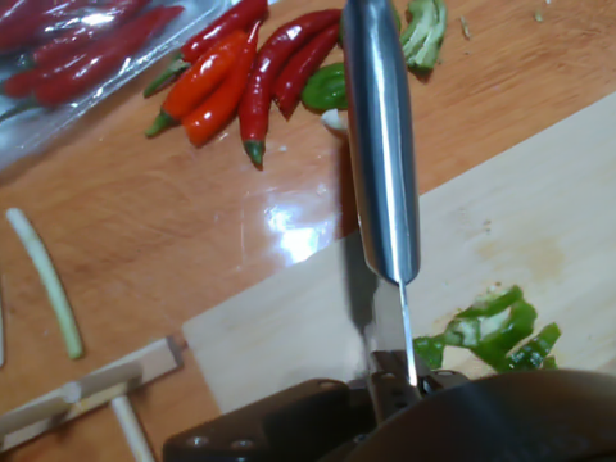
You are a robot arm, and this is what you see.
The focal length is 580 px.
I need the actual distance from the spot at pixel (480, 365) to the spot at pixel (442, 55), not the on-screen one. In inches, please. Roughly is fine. 8
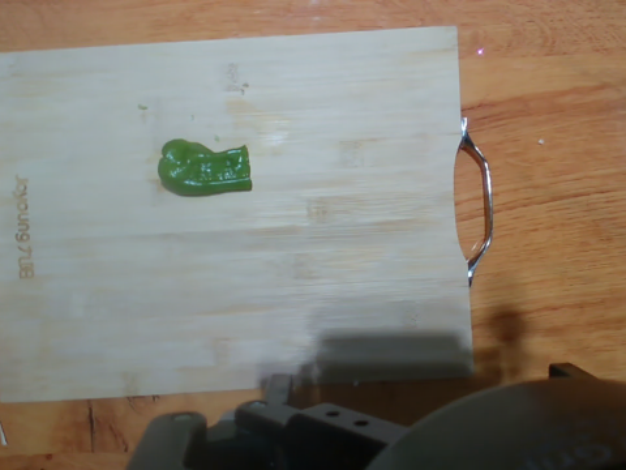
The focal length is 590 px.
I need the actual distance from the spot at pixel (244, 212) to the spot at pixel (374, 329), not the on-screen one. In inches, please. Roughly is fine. 5
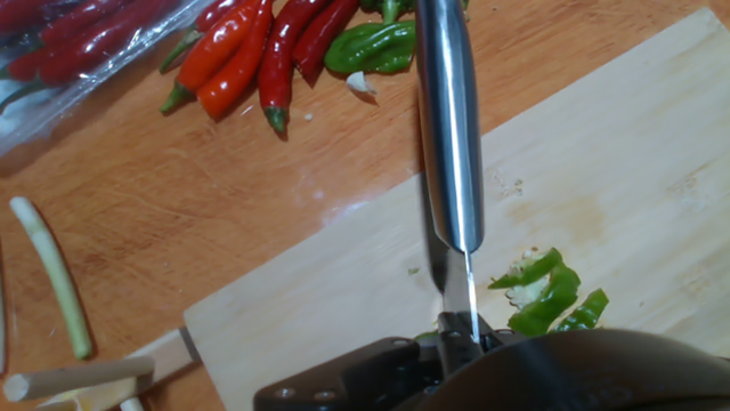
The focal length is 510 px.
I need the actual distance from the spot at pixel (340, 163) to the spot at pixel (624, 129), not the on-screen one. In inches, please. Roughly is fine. 6
